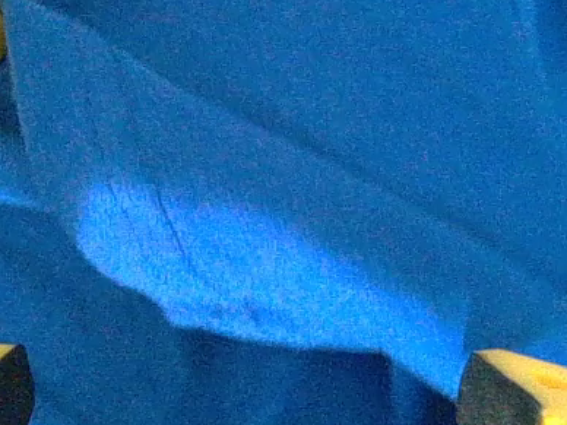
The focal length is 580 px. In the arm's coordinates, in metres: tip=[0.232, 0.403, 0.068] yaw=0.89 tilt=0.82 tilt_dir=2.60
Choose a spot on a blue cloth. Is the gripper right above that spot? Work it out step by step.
Blue cloth: pixel (338, 117)
Where the gripper would land: (271, 378)
Offset right in the picture ≈ 0.019 m
Offset up in the picture ≈ 0.064 m
Picture right, in the arm's axes = (cos(yaw), sin(yaw)) = (cos(0.89), sin(0.89)) = (0.629, 0.777)
Picture up, in the arm's axes = (-sin(yaw), cos(yaw)) = (-0.777, 0.629)
Move = offset right × picture right + offset up × picture up = 0.019 × (0.629, 0.777) + 0.064 × (-0.777, 0.629) = (-0.038, 0.055) m
Target = tip + move = (0.232, 0.403) + (-0.038, 0.055) = (0.194, 0.458) m
Length of the move = √((-0.038)² + 0.055²) = 0.067 m
Lined up (within 0.02 m)? 0.067 ≥ 0.02, so no
